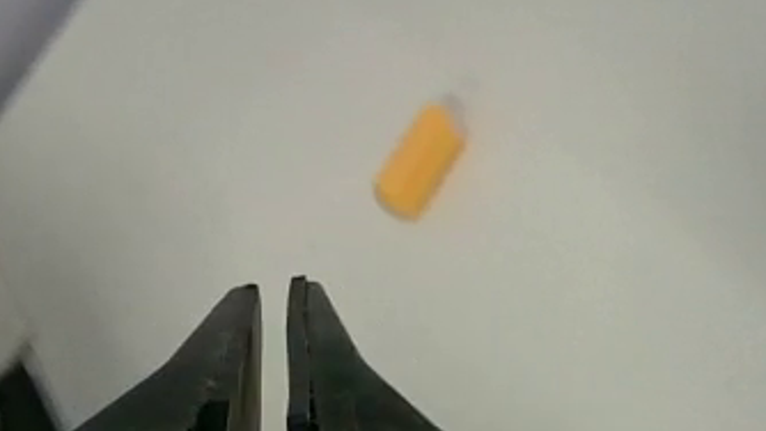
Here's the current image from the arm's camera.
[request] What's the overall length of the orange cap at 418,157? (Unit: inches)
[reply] 2 in
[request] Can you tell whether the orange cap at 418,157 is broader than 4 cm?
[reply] no
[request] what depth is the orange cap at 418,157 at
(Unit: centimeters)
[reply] 36 cm
